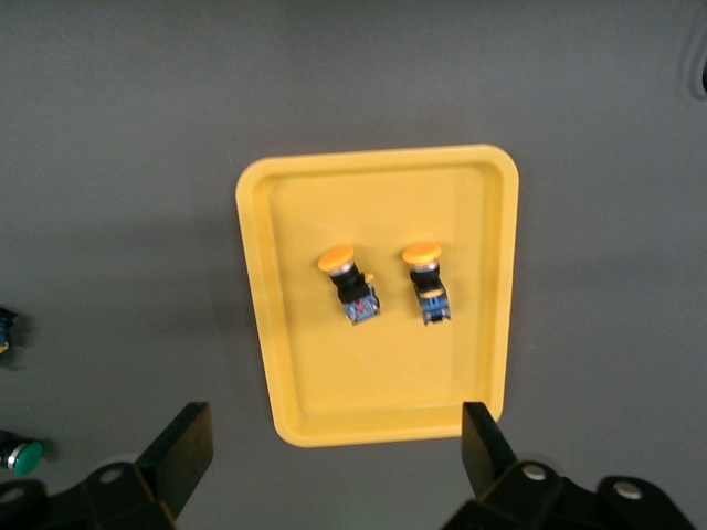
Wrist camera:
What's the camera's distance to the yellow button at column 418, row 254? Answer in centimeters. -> ~42.2 centimeters
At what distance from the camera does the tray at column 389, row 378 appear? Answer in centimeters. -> ~50.5 centimeters
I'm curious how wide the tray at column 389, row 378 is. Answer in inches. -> ~10.3 inches
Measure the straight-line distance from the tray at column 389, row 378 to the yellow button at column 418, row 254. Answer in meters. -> ~0.168 meters
